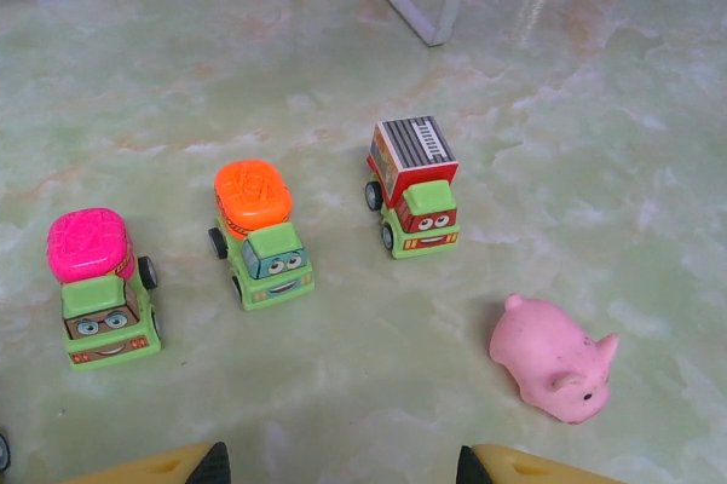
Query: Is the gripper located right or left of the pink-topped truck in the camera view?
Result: right
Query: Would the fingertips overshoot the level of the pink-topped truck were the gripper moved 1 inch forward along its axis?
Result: No.
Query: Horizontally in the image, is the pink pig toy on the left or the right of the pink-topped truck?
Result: right
